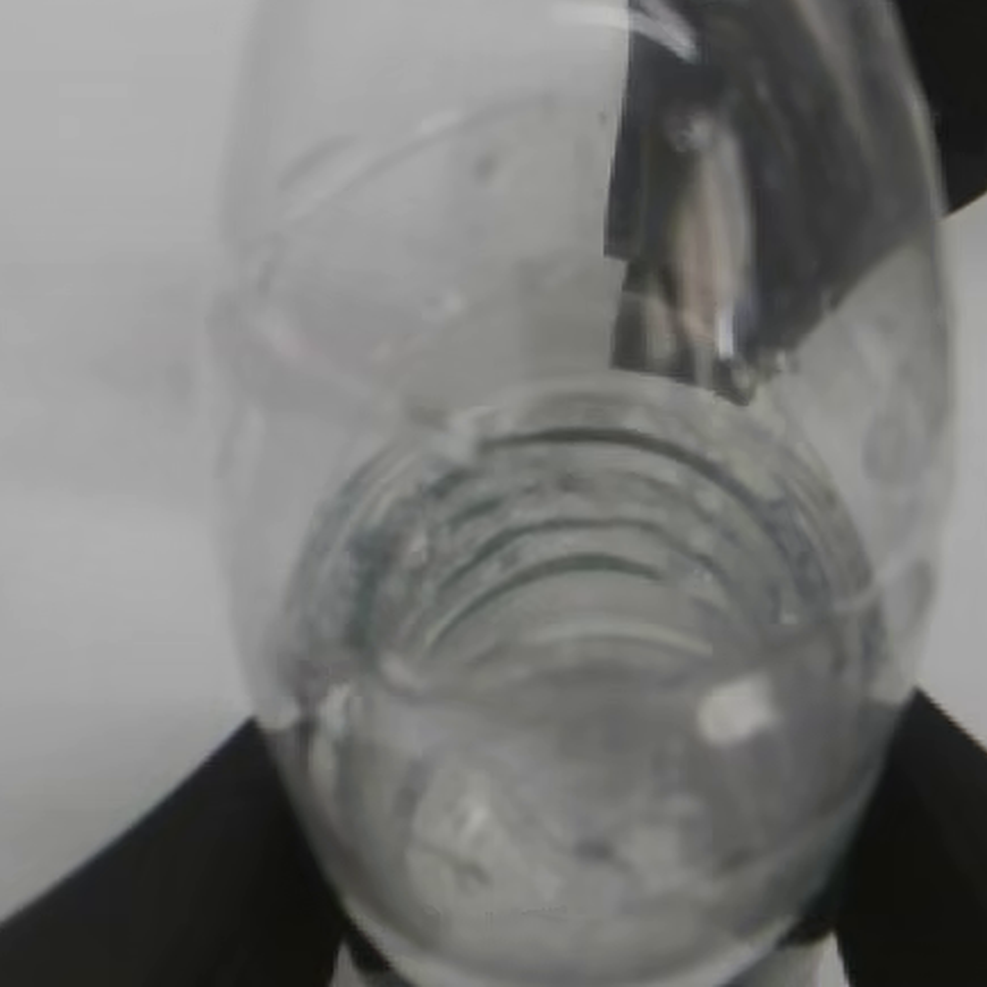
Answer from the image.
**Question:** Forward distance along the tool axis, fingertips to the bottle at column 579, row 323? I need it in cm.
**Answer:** 16.0

